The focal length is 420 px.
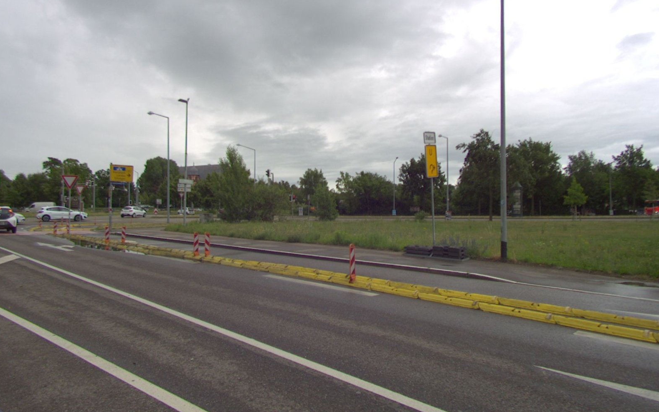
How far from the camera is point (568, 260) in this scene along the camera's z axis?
1077 centimetres

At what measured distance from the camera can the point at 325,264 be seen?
457 inches

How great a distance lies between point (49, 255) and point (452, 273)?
11627 mm

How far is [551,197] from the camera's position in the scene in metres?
78.4

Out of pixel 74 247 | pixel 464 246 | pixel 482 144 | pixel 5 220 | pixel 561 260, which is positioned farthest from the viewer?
pixel 482 144

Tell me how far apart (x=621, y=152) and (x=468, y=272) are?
8666 cm

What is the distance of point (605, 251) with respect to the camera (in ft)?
42.0

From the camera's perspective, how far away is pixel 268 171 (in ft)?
170

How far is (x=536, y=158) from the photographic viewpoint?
71.3 meters

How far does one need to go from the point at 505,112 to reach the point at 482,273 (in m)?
4.31

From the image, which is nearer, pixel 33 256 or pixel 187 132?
pixel 33 256

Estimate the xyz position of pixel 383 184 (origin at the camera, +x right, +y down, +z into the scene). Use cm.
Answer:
(947, -360, 7374)

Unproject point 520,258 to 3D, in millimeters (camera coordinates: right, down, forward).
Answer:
(5058, 1350, 11250)

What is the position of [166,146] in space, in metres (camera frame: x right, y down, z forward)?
(-14.84, -5.31, 37.46)

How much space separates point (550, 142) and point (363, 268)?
246 ft

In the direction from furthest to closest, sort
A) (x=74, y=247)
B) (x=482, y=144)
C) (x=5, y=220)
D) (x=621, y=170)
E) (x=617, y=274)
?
(x=621, y=170) → (x=482, y=144) → (x=5, y=220) → (x=74, y=247) → (x=617, y=274)

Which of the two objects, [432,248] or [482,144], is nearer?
[432,248]

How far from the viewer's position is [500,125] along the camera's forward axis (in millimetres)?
10996

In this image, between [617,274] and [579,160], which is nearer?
[617,274]

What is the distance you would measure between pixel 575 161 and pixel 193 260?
264 feet

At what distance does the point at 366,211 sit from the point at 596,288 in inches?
2806

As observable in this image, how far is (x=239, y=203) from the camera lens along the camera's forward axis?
32.3 metres

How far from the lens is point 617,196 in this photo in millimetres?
79147
